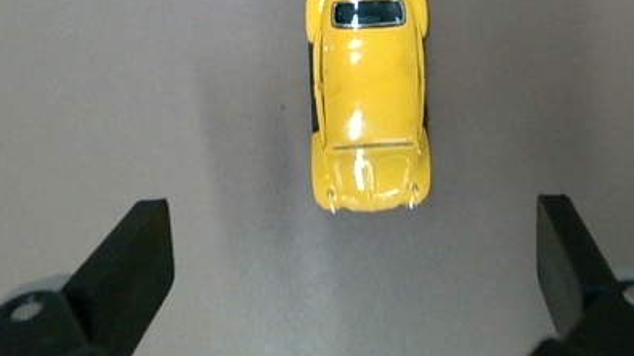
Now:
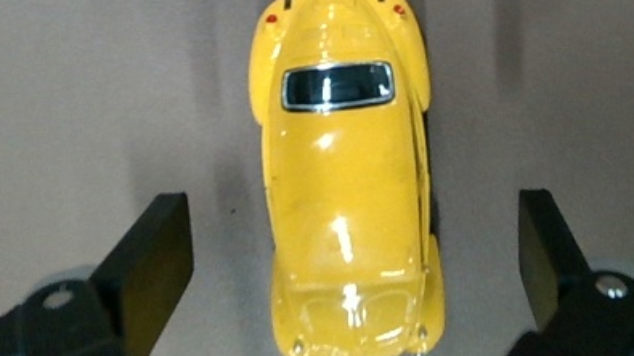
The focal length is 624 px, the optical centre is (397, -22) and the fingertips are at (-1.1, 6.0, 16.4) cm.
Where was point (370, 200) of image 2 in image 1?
[387, 88]
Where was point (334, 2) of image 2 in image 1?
out of view
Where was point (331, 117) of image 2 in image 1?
[362, 33]
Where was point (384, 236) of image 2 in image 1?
[394, 112]
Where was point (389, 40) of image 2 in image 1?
out of view
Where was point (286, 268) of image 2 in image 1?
[326, 136]
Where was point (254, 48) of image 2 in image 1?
out of view
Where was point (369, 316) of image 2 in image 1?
[377, 177]
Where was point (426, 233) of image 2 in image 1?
[421, 118]
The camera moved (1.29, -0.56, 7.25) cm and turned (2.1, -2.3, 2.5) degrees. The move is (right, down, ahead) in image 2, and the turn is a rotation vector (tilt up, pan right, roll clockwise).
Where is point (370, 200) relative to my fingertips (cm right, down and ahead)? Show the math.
Match in image 1: (387, 88)
Lens distortion: small
Without the rotation = (387, 88) rotated by (-2.1, 2.3, -2.5) degrees = (417, 112)
Parallax in y = 112 − 200 = -88 px
Pixels from centre = 112 − (-22) = 134 px
Depth = (focal length × move down − pixels from centre × move ahead) / parallax = (624 × (-0.56) − 134 × 7.25) / (-88) = (-349.44 − 971.5) / (-88) = -1320.94 / (-88) = 15.0 cm
Right of the camera = (x − centre x) × depth / focal length = (370 − 397) × 15.0 / 624 = -0.6 cm
Down from the camera = (y − centre y) × depth / focal length = (200 − (-22)) × 15.0 / 624 = 5.3 cm
From the fingertips = (right, down, depth) − fingertips = (-0.6, 5.3, 15.0) − (-1.1, 6.0, 16.4) = (0.5, -0.7, -1.4) cm
Is that point where the fingertips would close? yes
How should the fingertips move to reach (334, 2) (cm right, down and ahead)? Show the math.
Match in image 1: out of view, so can't triangulate
Depth ≈ 15.1 cm
Right of the camera = (x − centre x) × depth / focal length = (334 − 397) × 15.1 / 624 = -1.5 cm
Down from the camera = (y − centre y) × depth / focal length = (2 − (-22)) × 15.1 / 624 = 0.6 cm
From the fingertips = (right, down, depth) − fingertips = (-1.5, 0.6, 15.1) − (-1.1, 6.0, 16.4) = (-0.4, -5.4, -1.3) cm
Is that point where the fingertips would close? no
